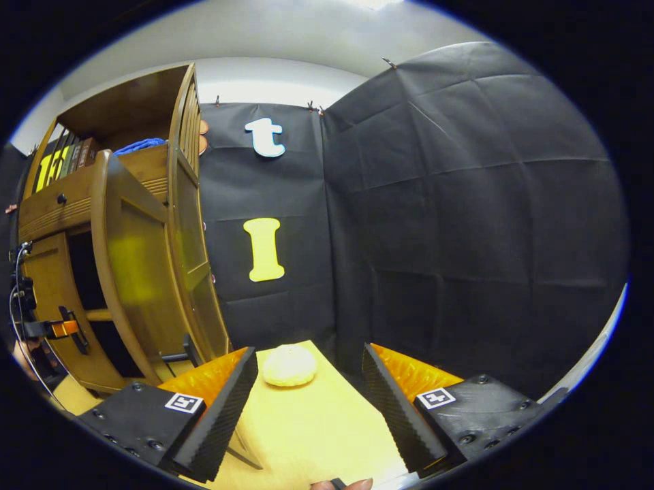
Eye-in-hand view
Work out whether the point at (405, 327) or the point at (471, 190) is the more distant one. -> the point at (405, 327)
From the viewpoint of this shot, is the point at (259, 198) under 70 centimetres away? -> no
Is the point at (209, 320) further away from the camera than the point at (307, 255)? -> no
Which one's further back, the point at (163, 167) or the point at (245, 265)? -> the point at (245, 265)
